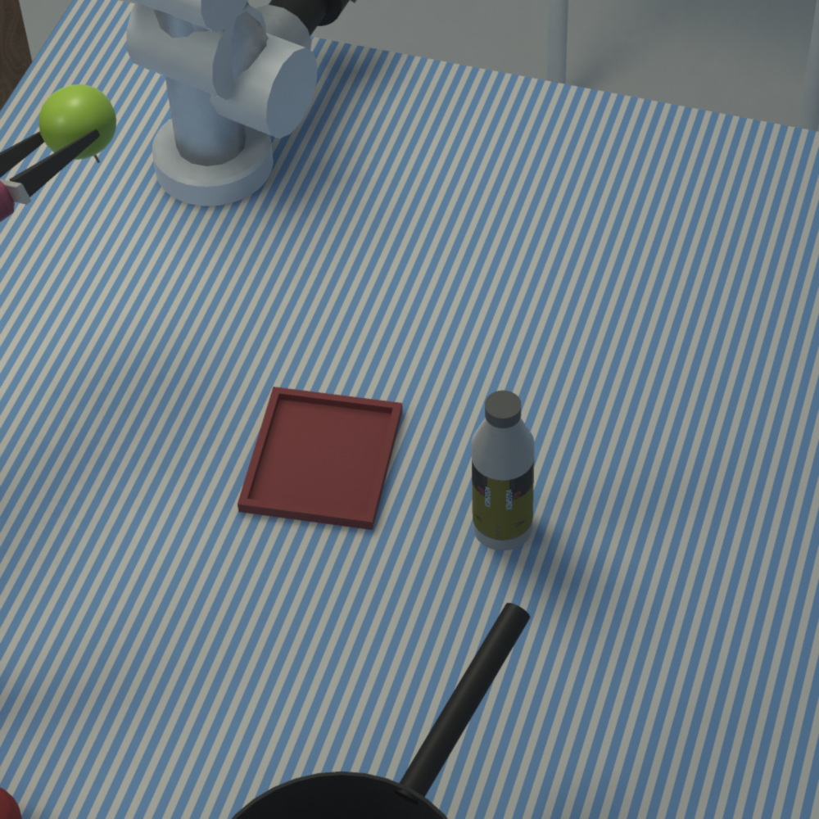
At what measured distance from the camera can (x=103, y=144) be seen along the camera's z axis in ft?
5.840

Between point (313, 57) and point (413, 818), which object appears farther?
point (313, 57)

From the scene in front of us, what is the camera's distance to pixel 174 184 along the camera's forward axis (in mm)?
2102

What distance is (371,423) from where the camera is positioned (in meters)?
1.922

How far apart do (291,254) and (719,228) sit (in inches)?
16.63

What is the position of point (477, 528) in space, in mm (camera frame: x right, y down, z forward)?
(59, 103, 1826)

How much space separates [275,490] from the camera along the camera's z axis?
187.5cm

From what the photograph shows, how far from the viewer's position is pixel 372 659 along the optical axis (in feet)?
5.777

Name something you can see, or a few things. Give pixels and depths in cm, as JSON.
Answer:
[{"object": "bottle", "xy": [503, 474], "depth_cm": 174.7}]

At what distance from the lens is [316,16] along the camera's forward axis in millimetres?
2108

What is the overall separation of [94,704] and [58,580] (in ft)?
0.440

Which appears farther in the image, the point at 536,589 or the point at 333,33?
the point at 333,33

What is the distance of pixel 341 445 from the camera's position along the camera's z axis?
1.907m

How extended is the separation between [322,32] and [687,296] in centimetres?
142.3

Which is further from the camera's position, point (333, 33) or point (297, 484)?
point (333, 33)

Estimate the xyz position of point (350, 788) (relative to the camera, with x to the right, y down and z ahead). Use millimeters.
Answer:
(-44, 283, 1573)

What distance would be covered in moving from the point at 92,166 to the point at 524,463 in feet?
2.158

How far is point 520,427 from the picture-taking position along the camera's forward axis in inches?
68.21
